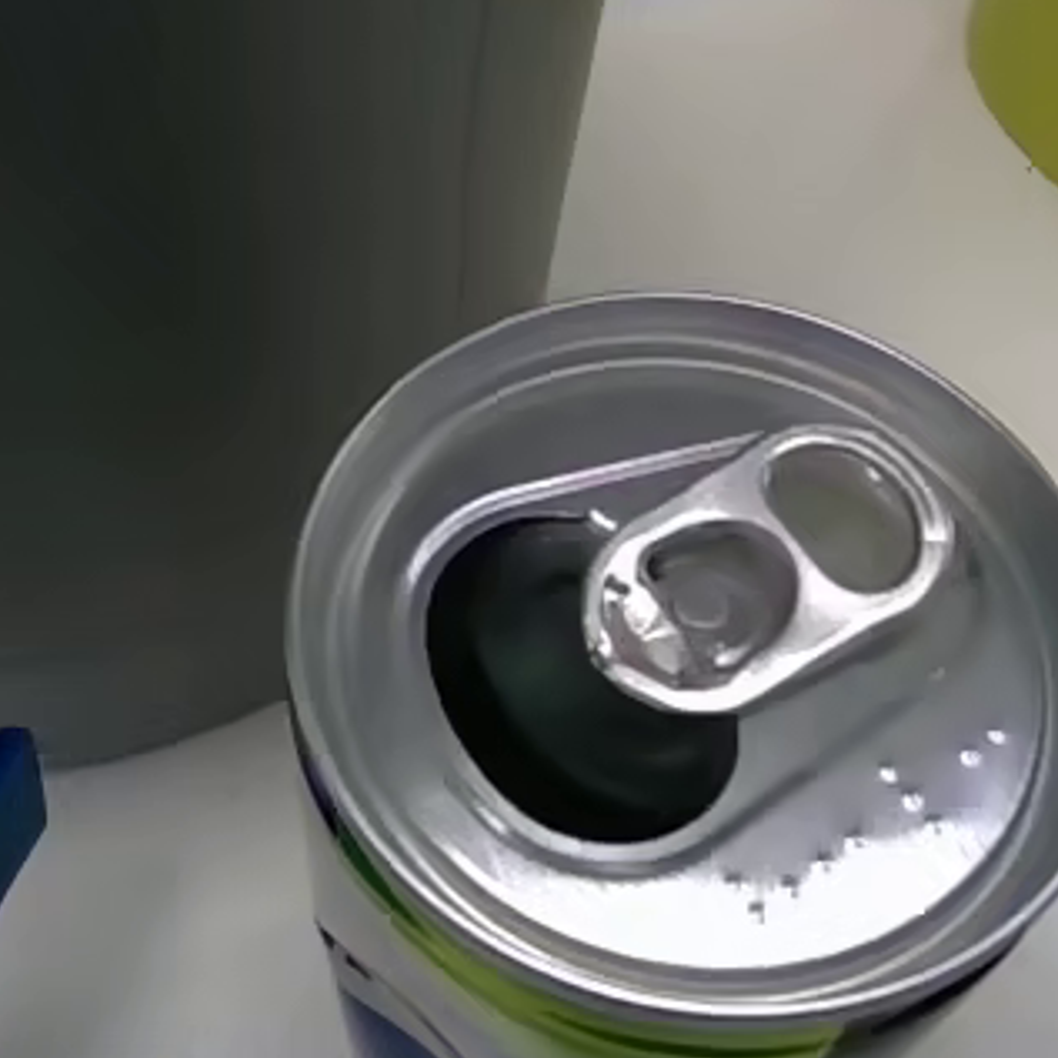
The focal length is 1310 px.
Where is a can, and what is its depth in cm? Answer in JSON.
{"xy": [652, 749], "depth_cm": 7.9}
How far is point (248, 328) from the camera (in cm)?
13.1
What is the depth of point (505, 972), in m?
0.07
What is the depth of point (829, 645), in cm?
8.1
